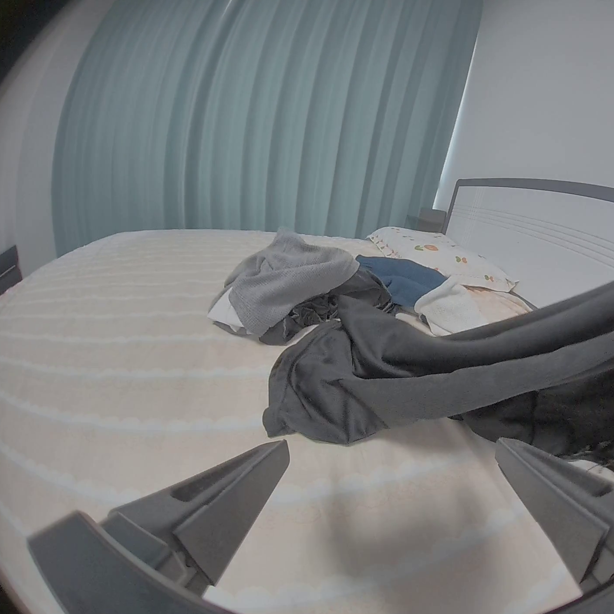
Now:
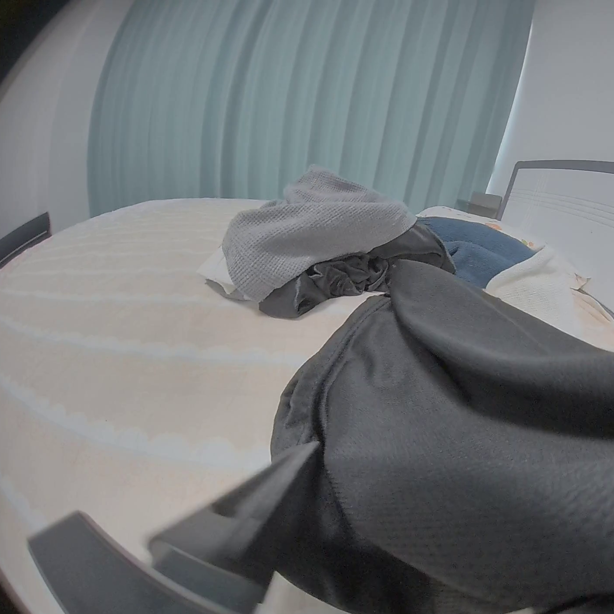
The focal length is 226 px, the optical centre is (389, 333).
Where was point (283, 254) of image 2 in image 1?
[274, 305]
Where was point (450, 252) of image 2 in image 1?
[386, 285]
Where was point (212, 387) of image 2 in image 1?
[245, 389]
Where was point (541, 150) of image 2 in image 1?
[478, 168]
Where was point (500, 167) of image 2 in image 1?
[444, 184]
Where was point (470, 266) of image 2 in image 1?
[401, 293]
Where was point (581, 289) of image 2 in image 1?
[511, 291]
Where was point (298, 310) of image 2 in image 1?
[286, 339]
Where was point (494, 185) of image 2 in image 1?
[440, 200]
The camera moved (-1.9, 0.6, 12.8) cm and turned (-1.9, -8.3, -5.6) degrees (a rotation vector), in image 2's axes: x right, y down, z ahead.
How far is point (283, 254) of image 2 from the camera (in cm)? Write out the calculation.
In image 1: (274, 305)
Lens distortion: too large to triangulate
Depth: about 17.6 cm
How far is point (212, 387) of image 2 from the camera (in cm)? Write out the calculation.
In image 1: (245, 389)
Lens distortion: too large to triangulate
Depth: about 12.1 cm
